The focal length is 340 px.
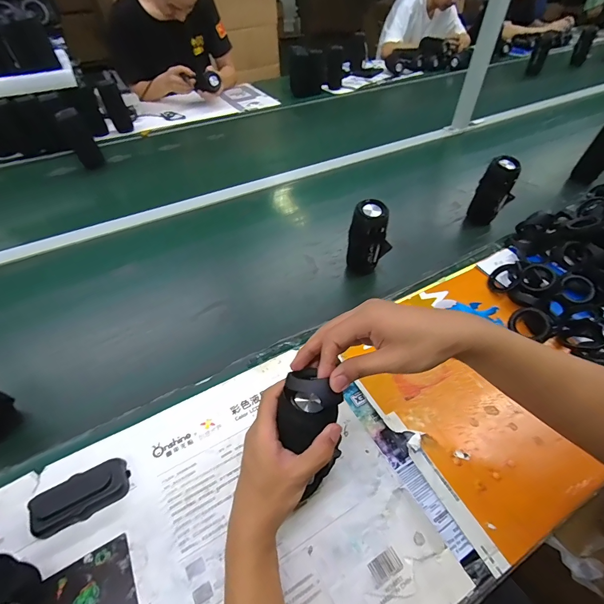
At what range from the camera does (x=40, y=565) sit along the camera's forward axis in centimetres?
37.5

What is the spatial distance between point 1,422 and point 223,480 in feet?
1.096

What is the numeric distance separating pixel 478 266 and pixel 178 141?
46.44 inches

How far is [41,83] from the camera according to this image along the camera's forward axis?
1029mm

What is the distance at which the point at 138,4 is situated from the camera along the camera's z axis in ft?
4.337

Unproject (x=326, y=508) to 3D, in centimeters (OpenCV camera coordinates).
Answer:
(3.0, 25.5, 41.6)

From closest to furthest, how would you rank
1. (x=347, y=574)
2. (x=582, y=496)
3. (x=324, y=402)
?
(x=324, y=402), (x=347, y=574), (x=582, y=496)

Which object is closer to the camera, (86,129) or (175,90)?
(86,129)

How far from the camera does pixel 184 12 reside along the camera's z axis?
1240mm

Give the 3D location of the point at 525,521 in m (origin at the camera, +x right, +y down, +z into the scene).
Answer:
(0.269, 0.265, 0.405)

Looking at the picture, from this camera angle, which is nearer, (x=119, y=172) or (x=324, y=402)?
(x=324, y=402)

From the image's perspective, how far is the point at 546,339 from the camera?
0.574 meters

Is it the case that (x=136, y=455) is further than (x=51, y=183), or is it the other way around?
(x=51, y=183)

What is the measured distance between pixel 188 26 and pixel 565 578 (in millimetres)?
2189

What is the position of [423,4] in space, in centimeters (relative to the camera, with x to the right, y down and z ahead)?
(72.7, -177.4, 200.8)

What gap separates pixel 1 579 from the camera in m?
0.320

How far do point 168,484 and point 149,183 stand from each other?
119.3 cm

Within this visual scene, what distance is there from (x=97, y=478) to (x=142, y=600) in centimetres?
14.2

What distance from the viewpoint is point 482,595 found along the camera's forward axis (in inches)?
14.29

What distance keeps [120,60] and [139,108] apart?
1.047 feet

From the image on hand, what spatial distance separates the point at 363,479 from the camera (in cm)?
43.9

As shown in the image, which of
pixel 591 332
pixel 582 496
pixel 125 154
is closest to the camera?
pixel 582 496

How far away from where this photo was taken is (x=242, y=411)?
1.643 feet
